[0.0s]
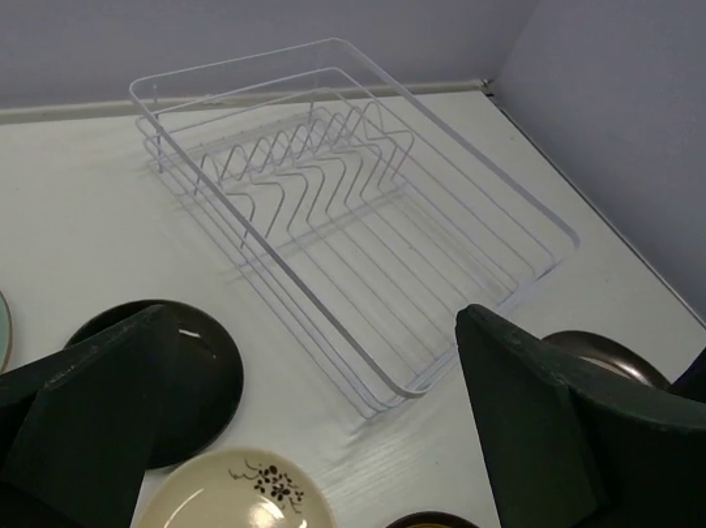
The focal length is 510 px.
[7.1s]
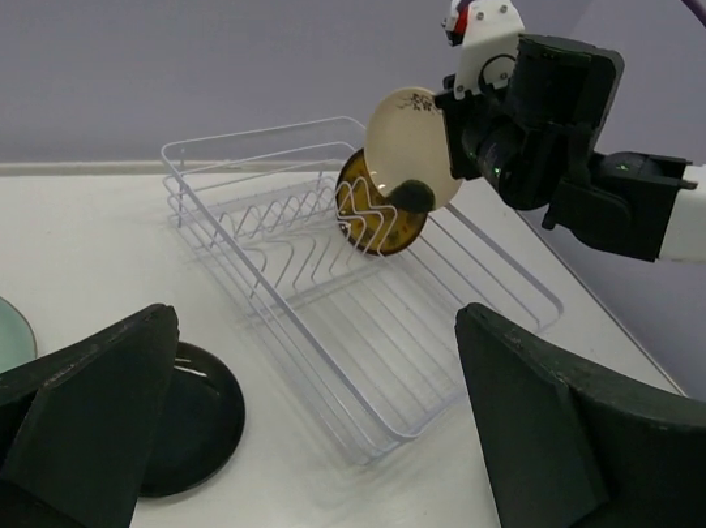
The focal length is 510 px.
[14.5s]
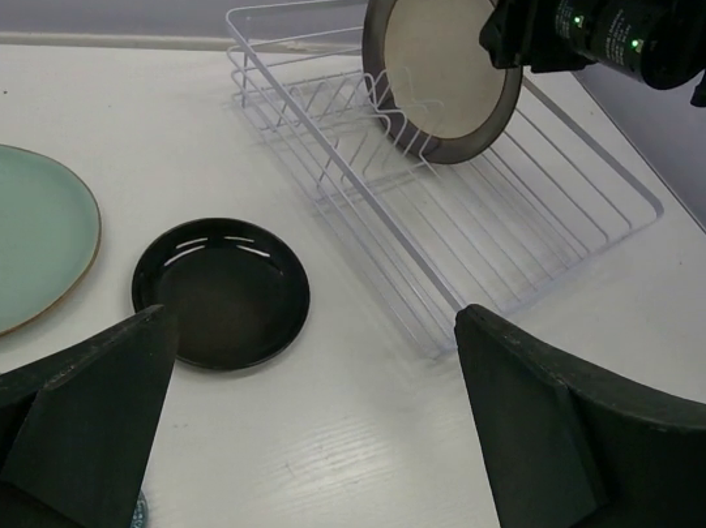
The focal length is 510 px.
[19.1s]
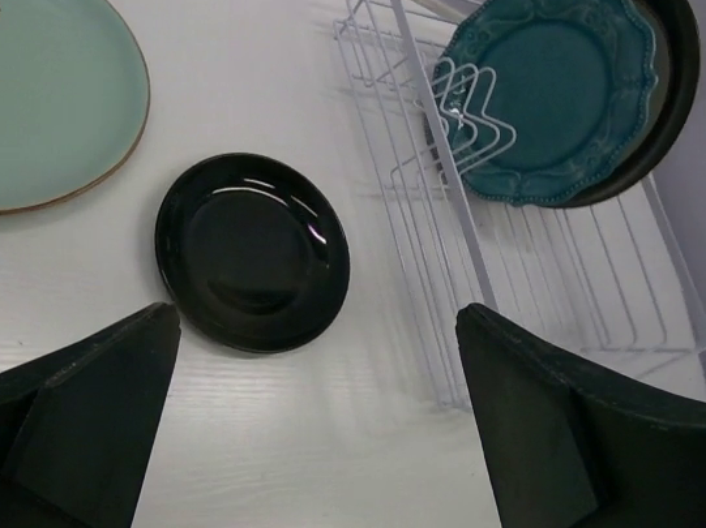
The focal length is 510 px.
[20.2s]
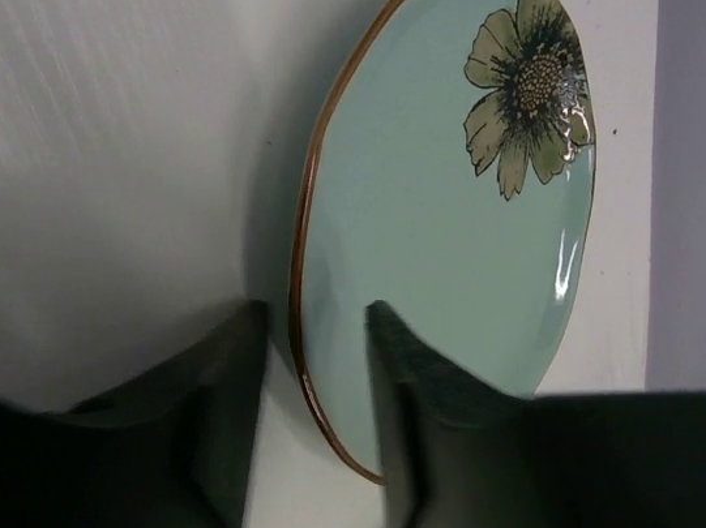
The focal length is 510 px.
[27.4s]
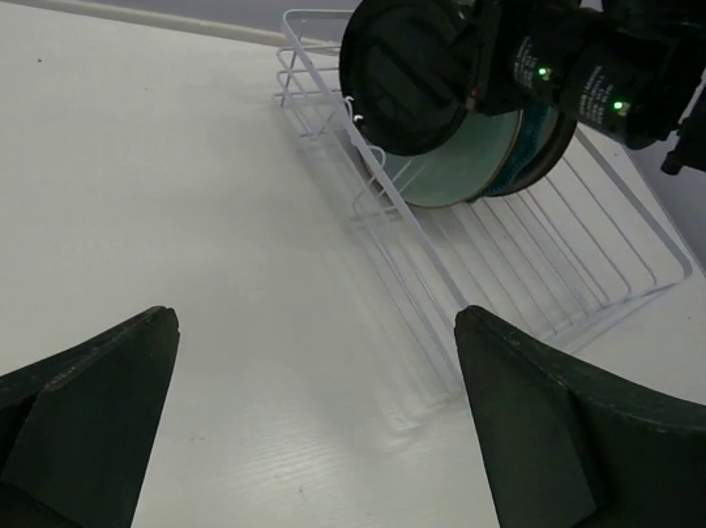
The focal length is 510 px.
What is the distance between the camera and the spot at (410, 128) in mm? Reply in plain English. I'd say 467 mm.
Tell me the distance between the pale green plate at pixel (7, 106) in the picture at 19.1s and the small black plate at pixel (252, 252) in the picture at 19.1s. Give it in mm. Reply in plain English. About 179 mm, straight-line.
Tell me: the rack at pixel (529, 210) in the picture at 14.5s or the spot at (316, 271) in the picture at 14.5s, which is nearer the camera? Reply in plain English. The closer one is the spot at (316, 271) in the picture at 14.5s.
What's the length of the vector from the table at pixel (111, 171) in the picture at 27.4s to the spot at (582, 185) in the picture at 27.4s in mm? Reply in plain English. The distance is about 625 mm.
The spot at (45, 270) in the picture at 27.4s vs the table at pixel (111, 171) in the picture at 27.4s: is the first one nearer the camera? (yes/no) yes
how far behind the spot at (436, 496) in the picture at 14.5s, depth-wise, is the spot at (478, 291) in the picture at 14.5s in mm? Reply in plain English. Around 131 mm deeper.
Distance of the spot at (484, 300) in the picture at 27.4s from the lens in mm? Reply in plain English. That's 549 mm.
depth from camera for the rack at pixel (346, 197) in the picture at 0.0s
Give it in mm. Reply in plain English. Its depth is about 645 mm.
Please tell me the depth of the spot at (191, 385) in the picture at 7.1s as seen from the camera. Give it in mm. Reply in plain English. Maybe 484 mm.
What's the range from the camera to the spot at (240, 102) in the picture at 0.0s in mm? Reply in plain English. Close to 700 mm.
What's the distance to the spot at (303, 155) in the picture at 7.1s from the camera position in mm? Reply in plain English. Looks like 820 mm.
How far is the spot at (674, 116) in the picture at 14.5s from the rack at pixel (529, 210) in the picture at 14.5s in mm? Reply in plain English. Roughly 375 mm.
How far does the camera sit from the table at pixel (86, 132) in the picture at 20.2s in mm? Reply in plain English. Approximately 106 mm.
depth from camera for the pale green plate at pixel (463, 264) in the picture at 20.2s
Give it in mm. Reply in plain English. I'd say 216 mm.
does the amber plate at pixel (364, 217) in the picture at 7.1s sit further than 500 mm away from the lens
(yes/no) yes
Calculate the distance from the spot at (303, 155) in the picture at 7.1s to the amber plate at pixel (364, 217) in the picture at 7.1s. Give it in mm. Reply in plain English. Estimated: 191 mm.
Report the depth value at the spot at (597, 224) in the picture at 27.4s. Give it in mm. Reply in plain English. Depth: 708 mm.
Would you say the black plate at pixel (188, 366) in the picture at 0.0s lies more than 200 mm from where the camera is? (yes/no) yes
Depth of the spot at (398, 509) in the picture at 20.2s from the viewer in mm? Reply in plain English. Close to 85 mm.
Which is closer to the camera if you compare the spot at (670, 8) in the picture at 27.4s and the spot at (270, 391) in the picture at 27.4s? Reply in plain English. Should be the spot at (670, 8) in the picture at 27.4s.
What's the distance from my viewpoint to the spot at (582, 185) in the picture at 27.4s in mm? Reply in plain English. The spot at (582, 185) in the picture at 27.4s sits about 744 mm away.
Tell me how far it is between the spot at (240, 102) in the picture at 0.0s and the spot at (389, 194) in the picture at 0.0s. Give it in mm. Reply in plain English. My estimate is 245 mm.
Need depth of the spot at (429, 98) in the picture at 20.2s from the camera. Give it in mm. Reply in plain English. The spot at (429, 98) in the picture at 20.2s sits about 173 mm away.
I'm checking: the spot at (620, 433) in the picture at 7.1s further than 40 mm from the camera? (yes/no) yes
